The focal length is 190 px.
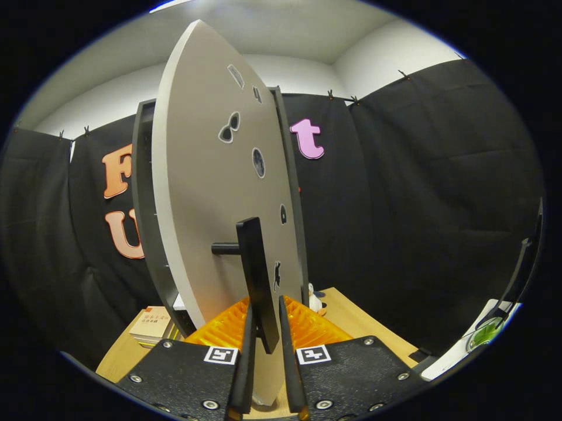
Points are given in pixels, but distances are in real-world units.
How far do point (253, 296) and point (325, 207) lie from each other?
1.03 m

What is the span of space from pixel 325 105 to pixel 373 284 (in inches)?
58.67

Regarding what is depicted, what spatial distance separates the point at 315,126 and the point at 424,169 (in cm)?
72.4

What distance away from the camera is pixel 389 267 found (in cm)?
106.4

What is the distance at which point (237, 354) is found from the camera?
0.06 m

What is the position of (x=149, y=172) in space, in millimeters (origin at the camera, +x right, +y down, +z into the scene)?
(-321, -112, 386)

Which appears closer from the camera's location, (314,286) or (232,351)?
(232,351)

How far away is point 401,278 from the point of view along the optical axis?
3.161 feet

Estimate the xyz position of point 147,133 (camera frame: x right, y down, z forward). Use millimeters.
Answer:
(-330, -232, 361)

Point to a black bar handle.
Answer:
[257,275]

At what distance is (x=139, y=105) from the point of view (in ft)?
1.05

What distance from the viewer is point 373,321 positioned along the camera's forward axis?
56.8 centimetres

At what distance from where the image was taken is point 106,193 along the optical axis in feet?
2.33

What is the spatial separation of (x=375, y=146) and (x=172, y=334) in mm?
1567

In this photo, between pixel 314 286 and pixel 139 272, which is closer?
pixel 139 272

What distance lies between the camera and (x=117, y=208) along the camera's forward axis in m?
0.73

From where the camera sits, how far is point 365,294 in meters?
1.16

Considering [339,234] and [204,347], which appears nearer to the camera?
[204,347]

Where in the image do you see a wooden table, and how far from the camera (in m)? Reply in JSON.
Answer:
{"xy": [355, 321], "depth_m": 0.593}
